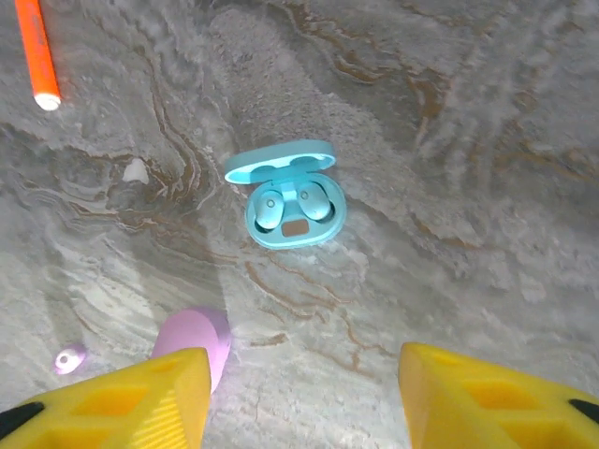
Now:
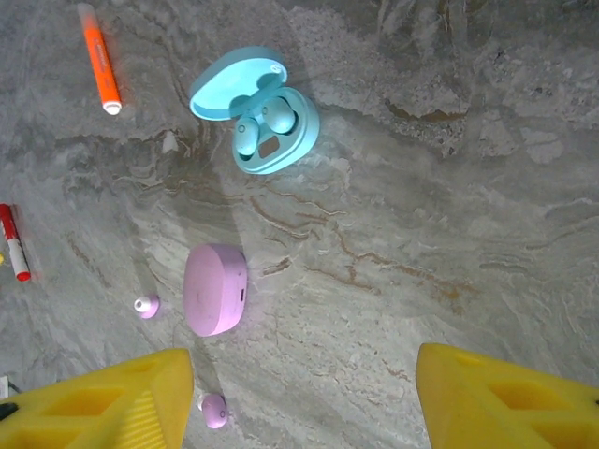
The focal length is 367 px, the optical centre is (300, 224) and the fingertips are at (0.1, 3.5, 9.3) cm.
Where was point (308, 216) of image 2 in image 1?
[315, 298]
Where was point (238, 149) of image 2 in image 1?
[258, 220]
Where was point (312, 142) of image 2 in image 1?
[336, 232]
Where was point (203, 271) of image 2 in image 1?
[189, 339]
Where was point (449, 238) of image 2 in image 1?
[451, 345]
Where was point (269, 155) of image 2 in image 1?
[293, 236]
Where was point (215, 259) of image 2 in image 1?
[209, 329]
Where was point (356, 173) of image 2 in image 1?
[373, 270]
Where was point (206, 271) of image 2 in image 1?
[193, 340]
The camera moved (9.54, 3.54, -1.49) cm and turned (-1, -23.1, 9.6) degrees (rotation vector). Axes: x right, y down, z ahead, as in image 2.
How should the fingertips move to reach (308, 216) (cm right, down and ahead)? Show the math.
Match in image 1: (315, 298)
Lens distortion: small
Without the rotation = (315, 298) rotated by (1, 23.1, -9.6) degrees = (487, 282)
Shift in x = 487 − 308 = 179 px
Pixels from centre = 487 − 300 = 187 px
Depth = (focal length × move right − pixels from centre × move ahead) ÷ shift = (367 × 9.54 − 187 × (-1.49)) ÷ 179 = (3501.18 − (-278.63)) ÷ 179 = 3779.81 ÷ 179 = 21.1 cm
Right of the camera = (x − centre x) × depth ÷ focal length = (308 − 300) × 21.1 ÷ 367 = 0.5 cm
Down from the camera = (y − centre y) × depth ÷ focal length = (216 − 224) × 21.1 ÷ 367 = -0.5 cm
Offset = (right, down, depth) − fingertips = (0.5, -0.5, 21.1) − (0.1, 3.5, 9.3) = (0.4, -4.0, 11.8) cm
Would the fingertips close on that exact spot? no
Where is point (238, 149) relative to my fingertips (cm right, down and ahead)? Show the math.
Match in image 1: (258, 220)
Lens distortion: small
Without the rotation = (258, 220) rotated by (1, 23.1, -9.6) degrees = (408, 208)
Shift in x = 408 − 238 = 170 px
Pixels from centre = 408 − 300 = 108 px
Depth = (focal length × move right − pixels from centre × move ahead) ÷ shift = (367 × 9.54 − 108 × (-1.49)) ÷ 170 = (3501.18 − (-160.92)) ÷ 170 = 3662.1 ÷ 170 = 21.5 cm
Right of the camera = (x − centre x) × depth ÷ focal length = (238 − 300) × 21.5 ÷ 367 = -3.6 cm
Down from the camera = (y − centre y) × depth ÷ focal length = (149 − 224) × 21.5 ÷ 367 = -4.4 cm
Offset = (right, down, depth) − fingertips = (-3.6, -4.4, 21.5) − (0.1, 3.5, 9.3) = (-3.7, -7.9, 12.2) cm
Would the fingertips close on that exact spot? no
